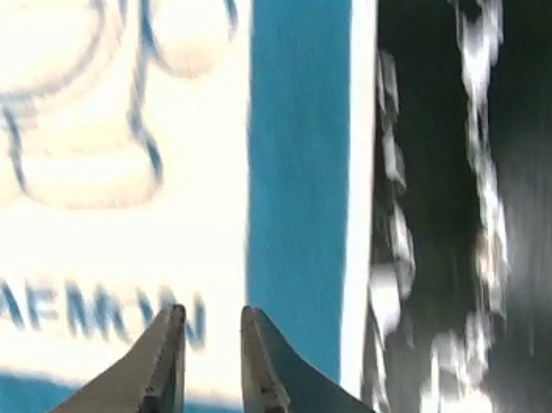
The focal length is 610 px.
The Euclidean distance from the gripper fingertips to the blue towel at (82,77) is 20.4 cm.
